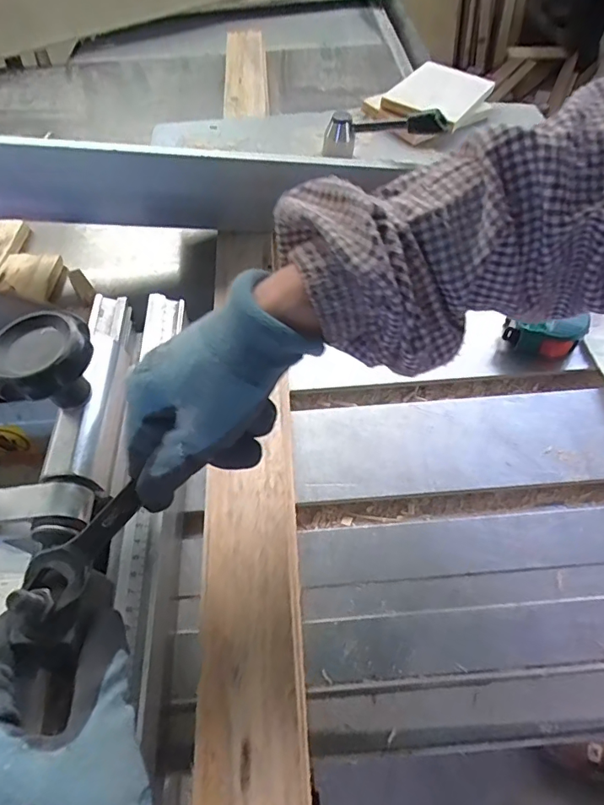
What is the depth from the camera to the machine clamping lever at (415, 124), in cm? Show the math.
Edge pixels: (324, 133), (447, 130)
Actual span across the view ≈ 12.7 cm
Span in pixels = √((447 − 324)² + (133 − 130)²) = 123 px
Focal length ≈ 480 px
Depth = focal length × actual span ÷ span in pixels = 480 × 12.7 ÷ 123 = 49.6 cm
